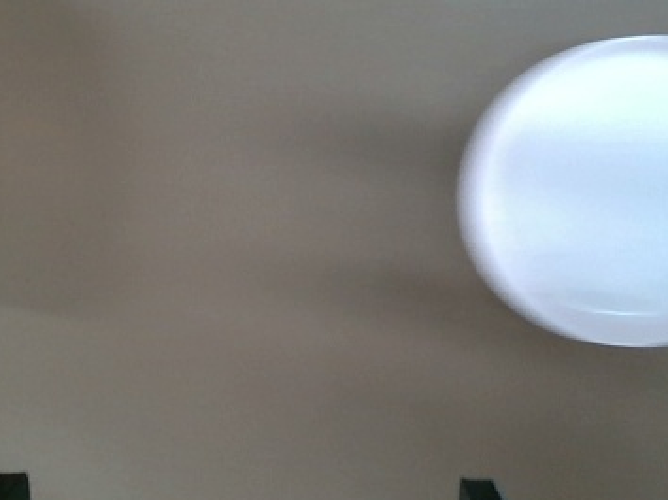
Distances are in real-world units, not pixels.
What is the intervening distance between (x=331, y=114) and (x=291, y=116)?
1.09 inches

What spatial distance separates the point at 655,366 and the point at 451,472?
0.158 meters

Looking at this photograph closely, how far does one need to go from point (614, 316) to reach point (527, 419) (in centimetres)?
9.5

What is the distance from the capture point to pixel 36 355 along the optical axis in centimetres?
60.8

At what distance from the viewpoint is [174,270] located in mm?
546

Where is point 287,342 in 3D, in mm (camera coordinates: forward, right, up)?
(538, -34, -67)

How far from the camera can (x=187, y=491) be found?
603 mm

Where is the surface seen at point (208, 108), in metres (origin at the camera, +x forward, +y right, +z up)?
(0.502, -0.087, 0.099)

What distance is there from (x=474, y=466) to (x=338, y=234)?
0.191 meters

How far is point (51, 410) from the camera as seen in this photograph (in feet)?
2.033

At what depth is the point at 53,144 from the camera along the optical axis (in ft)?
1.786

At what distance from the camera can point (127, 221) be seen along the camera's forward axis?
546 millimetres

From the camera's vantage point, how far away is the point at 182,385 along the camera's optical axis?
0.575 m

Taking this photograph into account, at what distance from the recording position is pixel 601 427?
49.2 cm

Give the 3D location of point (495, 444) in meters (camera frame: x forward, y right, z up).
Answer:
(0.516, 0.111, -0.135)

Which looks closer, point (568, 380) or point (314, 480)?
point (568, 380)

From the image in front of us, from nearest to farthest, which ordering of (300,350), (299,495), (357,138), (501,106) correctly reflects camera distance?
(501,106) < (357,138) < (300,350) < (299,495)

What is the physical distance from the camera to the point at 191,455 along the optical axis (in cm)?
59.2

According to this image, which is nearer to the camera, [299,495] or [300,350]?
[300,350]

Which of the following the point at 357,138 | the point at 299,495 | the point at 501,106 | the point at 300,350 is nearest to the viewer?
the point at 501,106

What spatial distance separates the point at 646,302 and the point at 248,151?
0.274 metres

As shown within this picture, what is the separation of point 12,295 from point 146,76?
9.00 inches

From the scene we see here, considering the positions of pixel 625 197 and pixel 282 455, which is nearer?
pixel 625 197
